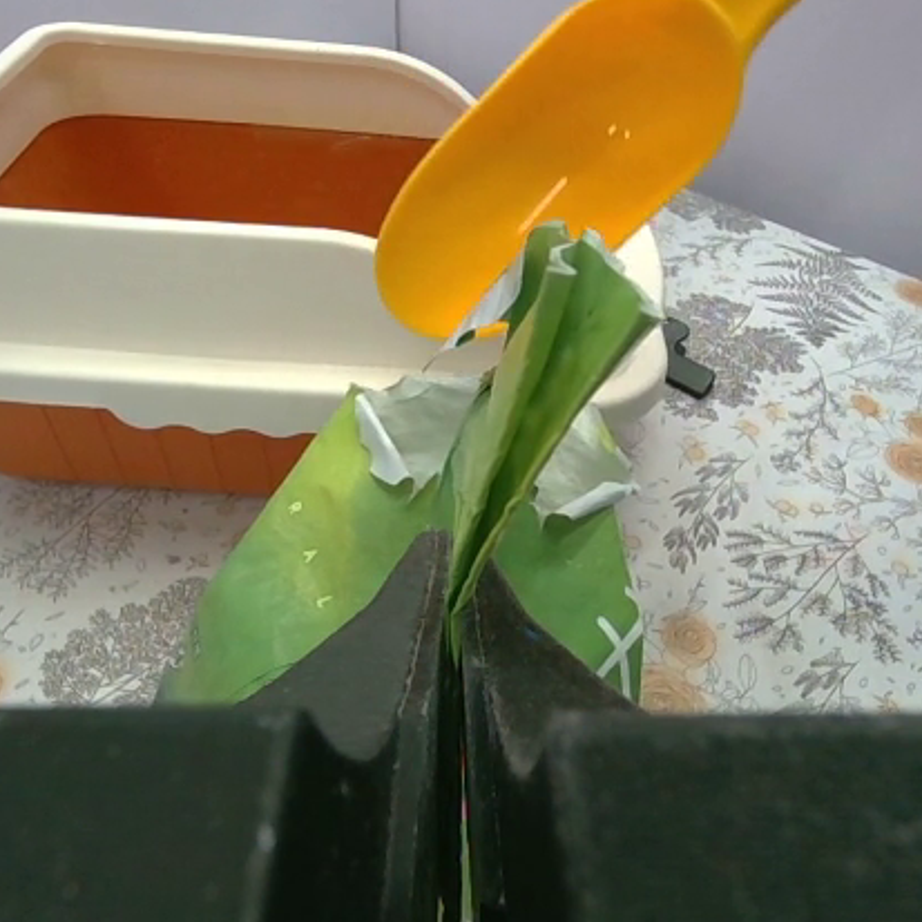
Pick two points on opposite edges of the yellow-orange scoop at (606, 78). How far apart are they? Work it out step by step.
Physical size ≈ 5.8 cm
Edges: (553, 25), (698, 170)
Size in the image = √((698 − 553)² + (170 − 25)²) = 205 px
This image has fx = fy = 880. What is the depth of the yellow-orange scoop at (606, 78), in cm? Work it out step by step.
Distance = focal length × physical size / size in the image = 880 × 5.8 / 205 = 24.9 cm
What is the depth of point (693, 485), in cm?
51.3
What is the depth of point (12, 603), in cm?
41.6
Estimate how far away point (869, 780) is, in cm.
3.2
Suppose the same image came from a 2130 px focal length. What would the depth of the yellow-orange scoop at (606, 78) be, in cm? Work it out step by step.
Distance = focal length × physical size / size in the image = 2130 × 5.8 / 205 = 60.3 cm
